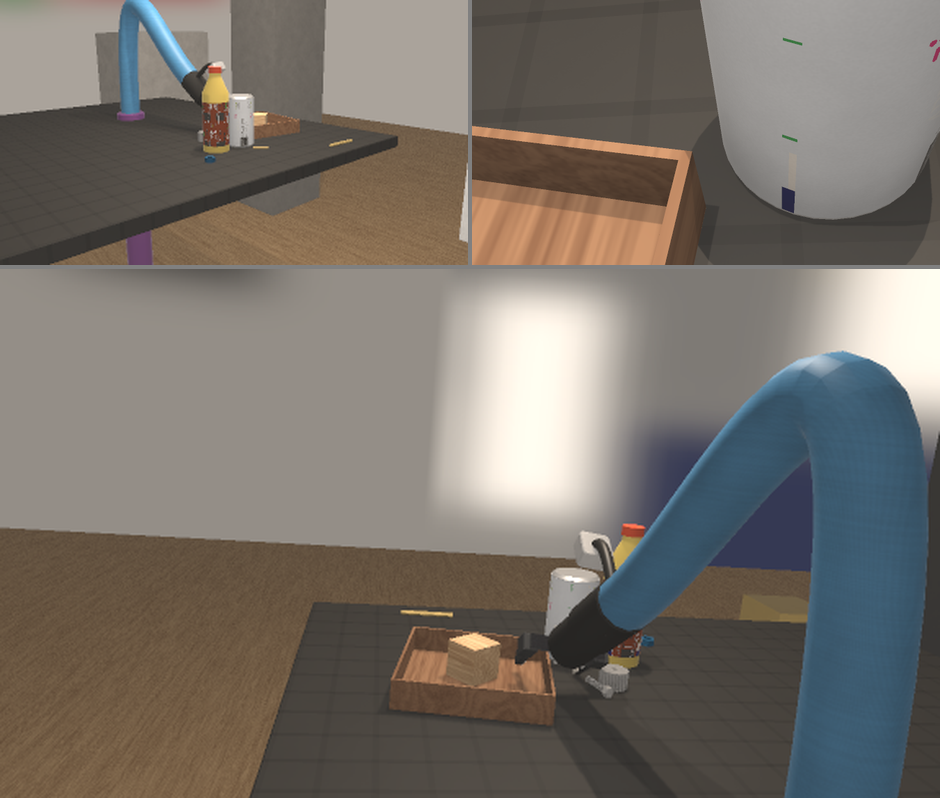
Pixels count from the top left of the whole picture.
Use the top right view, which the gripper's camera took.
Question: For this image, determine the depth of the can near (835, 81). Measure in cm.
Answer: 11.5cm

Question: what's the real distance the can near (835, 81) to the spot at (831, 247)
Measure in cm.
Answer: 7.1cm

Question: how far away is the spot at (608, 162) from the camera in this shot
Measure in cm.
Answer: 16.1cm

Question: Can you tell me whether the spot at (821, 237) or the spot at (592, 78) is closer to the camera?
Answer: the spot at (821, 237)

